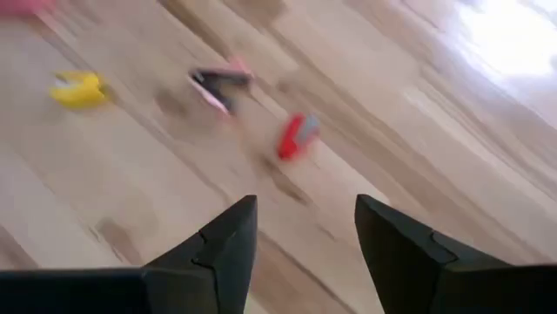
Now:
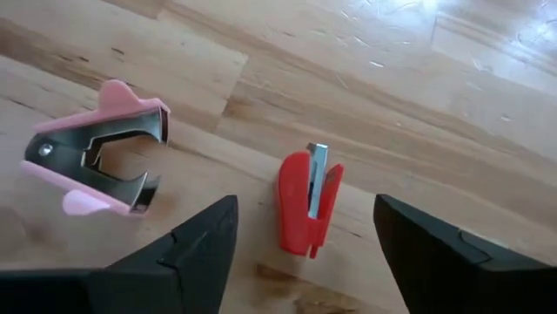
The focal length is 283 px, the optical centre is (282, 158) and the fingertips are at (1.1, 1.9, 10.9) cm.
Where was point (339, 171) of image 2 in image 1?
[318, 132]
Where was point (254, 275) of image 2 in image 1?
[260, 161]
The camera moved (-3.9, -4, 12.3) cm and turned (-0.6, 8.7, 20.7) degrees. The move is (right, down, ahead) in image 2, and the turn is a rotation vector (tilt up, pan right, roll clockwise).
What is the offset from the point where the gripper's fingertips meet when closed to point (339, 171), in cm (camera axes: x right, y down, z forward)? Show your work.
Match in image 1: (318, 132)
Lens distortion: small
Without the rotation = (318, 132) rotated by (0.6, -8.7, -20.7) degrees = (264, 126)
Disparity in x = 264 − 339 = -75 px
Pixels from centre = 264 − 282 = -18 px
Depth = (focal length × move right − pixels from centre × move ahead) ÷ disparity = (283 × (-3.9) − (-18) × 12.3) ÷ (-75) = (-1103.7 − (-221.4)) ÷ (-75) = -882.3 ÷ (-75) = 11.8 cm
Right of the camera = (x − centre x) × depth ÷ focal length = (339 − 282) × 11.8 ÷ 283 = 2.4 cm
Down from the camera = (y − centre y) × depth ÷ focal length = (171 − 158) × 11.8 ÷ 283 = 0.5 cm
Offset = (right, down, depth) − fingertips = (2.4, 0.5, 11.8) − (1.1, 1.9, 10.9) = (1.3, -1.4, 0.9) cm
Between the fingers? maybe
